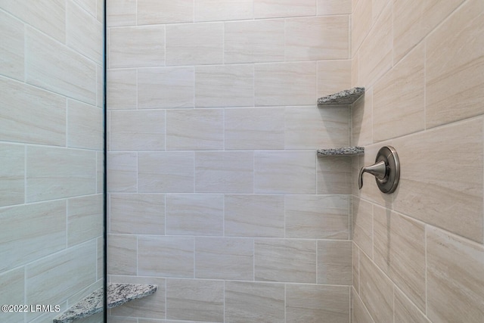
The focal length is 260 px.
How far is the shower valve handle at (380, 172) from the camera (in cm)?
76.5
